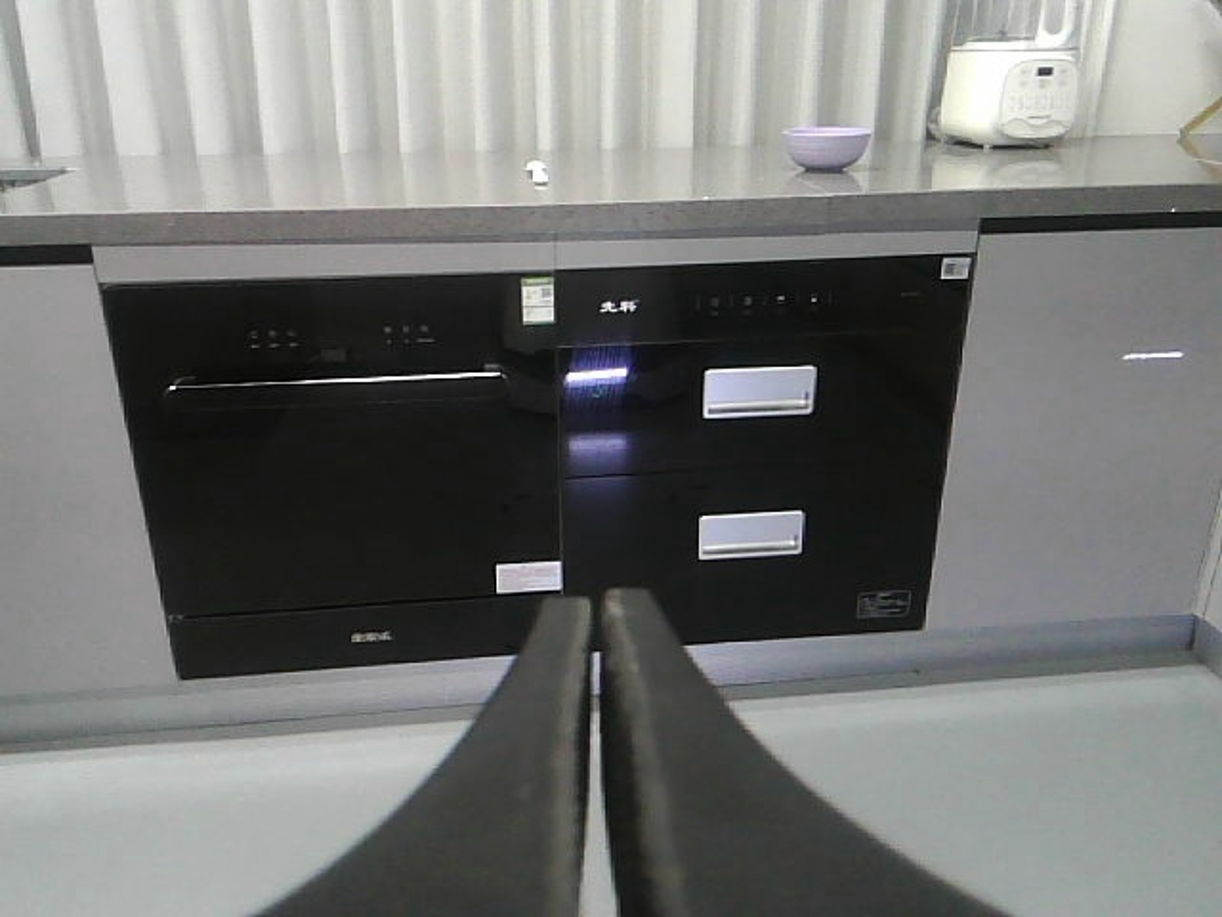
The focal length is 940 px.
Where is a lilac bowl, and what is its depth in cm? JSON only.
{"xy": [825, 146], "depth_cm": 142.1}
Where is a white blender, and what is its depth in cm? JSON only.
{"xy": [1011, 73], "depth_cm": 163.9}
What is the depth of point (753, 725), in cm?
151.3
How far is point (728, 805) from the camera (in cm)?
7.3
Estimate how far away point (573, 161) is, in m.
1.624
